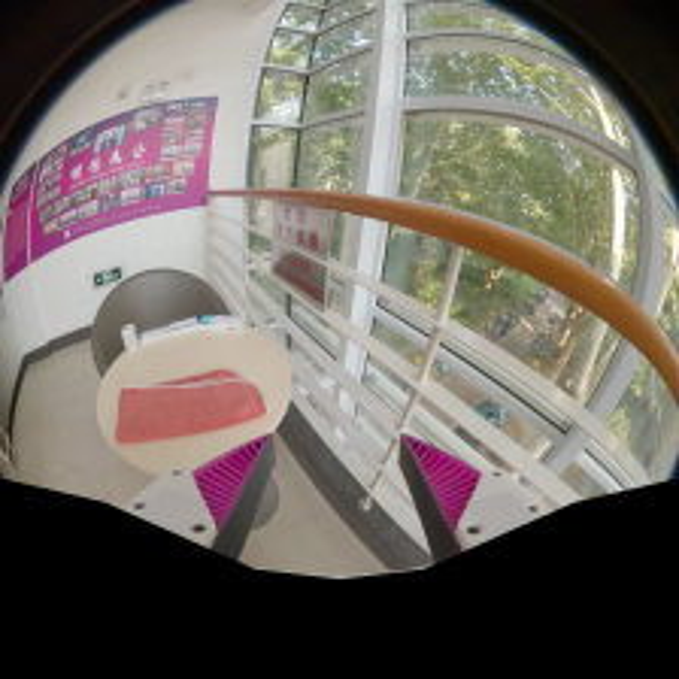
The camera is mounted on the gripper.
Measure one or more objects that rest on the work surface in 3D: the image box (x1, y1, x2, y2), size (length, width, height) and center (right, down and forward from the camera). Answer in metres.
red folded towel: [115, 370, 267, 443], [0.382, 0.178, 0.027], [-0.366, 0.153, 0.525] m

